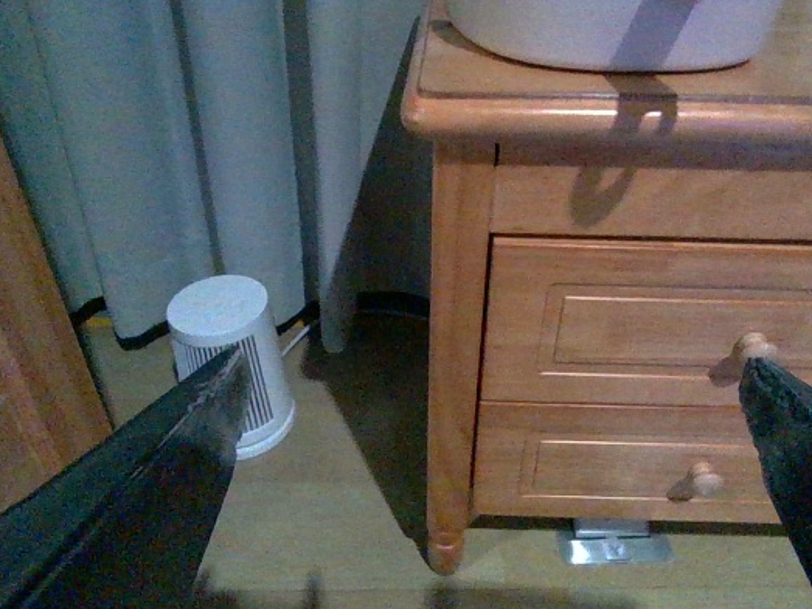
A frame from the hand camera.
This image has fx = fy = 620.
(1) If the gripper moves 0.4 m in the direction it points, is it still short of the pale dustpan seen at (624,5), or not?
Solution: No.
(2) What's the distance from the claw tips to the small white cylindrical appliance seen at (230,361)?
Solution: 4.2 cm.
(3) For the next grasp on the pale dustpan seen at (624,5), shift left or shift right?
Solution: Right.
